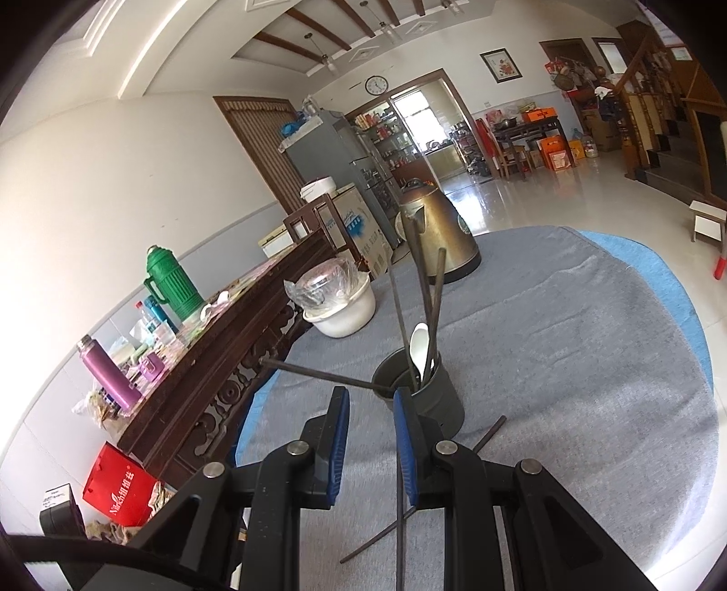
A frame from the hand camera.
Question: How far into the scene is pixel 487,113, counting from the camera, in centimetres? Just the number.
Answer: 307.1

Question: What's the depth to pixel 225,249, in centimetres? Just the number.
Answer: 181.6

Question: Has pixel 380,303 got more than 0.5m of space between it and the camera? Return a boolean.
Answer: true

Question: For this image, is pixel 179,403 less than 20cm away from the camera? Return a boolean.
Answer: false

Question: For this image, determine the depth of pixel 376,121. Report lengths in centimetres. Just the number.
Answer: 376.8

